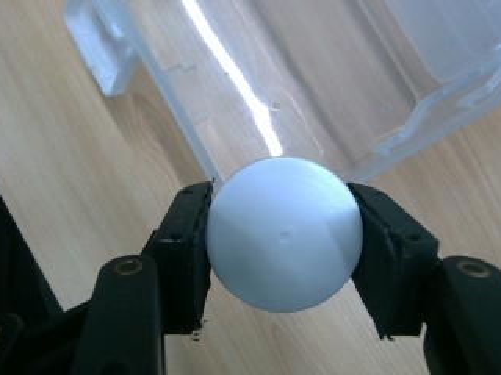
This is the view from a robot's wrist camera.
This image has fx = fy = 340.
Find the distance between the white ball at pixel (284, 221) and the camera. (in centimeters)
8.4
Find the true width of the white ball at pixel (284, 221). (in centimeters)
3.9
